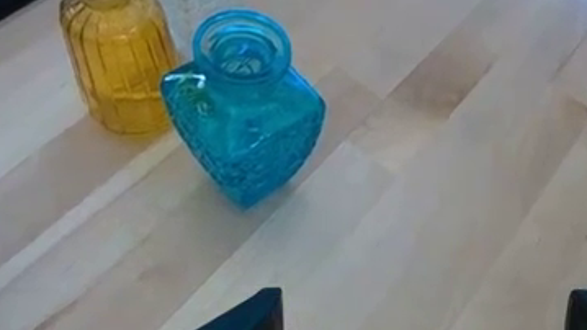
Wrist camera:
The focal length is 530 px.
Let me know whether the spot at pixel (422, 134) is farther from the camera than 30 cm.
yep

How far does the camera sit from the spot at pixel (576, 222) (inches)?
14.8 in

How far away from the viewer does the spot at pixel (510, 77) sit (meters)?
0.442 m

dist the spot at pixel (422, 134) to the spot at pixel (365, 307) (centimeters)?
14.6 cm

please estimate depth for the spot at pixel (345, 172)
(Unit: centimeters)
38.4 cm

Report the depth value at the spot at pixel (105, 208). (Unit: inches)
14.1 in

